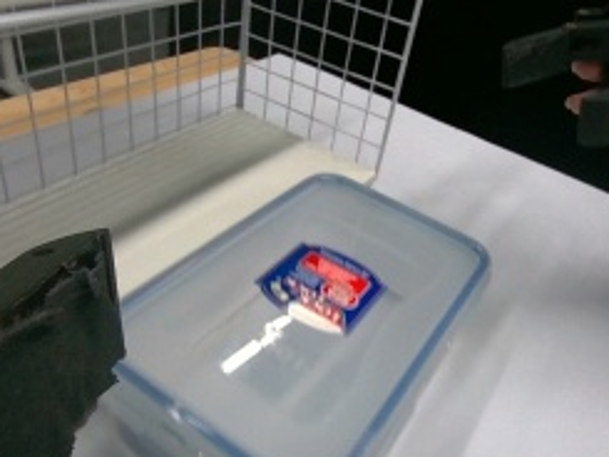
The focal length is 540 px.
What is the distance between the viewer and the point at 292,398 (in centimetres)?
20.9

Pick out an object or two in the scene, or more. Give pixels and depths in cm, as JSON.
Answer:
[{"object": "box", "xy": [304, 334], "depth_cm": 23.5}]

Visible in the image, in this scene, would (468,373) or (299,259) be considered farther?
(468,373)

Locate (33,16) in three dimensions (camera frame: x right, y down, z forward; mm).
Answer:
(-76, -60, 156)

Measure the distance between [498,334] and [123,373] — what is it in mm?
241

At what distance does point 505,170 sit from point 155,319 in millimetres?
412

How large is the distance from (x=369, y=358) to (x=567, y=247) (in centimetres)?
29.0

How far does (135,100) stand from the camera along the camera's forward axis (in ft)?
1.704

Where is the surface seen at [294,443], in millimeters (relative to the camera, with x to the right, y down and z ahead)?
(-3, 78, 195)

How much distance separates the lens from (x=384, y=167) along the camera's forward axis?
1.639ft

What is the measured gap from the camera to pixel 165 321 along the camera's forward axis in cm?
23.0

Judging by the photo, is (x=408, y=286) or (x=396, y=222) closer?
(x=408, y=286)

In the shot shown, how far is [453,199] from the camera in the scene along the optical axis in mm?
473

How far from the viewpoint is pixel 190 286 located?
0.249 metres

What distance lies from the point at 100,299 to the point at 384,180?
1.356 feet

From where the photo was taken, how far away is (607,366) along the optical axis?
13.29 inches

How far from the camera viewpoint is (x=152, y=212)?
1.223ft
